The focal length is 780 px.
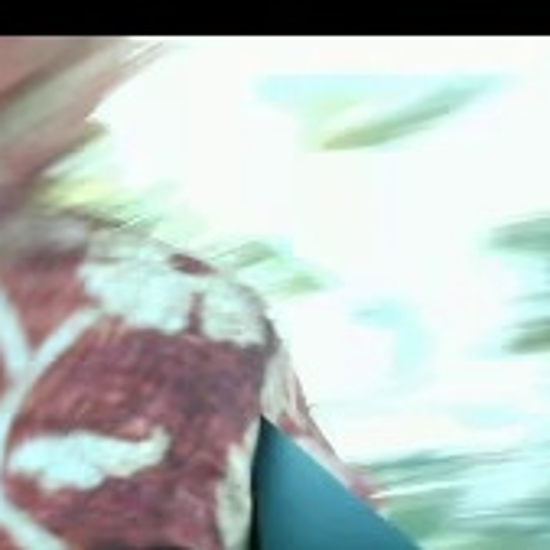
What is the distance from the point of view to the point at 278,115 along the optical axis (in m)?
0.342

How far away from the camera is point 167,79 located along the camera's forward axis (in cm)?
34.0

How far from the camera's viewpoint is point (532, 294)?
0.354 m

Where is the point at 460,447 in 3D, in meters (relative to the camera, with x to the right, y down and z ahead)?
(0.082, 0.077, 0.349)

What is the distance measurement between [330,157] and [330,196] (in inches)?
0.66

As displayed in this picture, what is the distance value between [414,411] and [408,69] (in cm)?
14.8

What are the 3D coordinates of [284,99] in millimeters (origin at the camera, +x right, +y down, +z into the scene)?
(4, -75, 342)

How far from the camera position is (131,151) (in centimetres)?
33.7

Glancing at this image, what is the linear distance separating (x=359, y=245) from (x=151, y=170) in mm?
95

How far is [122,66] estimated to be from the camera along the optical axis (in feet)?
1.110

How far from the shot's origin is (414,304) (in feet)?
1.136

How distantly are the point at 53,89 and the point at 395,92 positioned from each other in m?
0.146

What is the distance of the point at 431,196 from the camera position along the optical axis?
34.7cm

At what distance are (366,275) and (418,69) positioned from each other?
0.091 m

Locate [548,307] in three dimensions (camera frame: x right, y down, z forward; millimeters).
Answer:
(121, 15, 356)

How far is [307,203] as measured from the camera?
13.43 inches

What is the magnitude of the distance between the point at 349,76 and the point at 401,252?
0.258 feet

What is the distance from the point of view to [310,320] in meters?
0.340
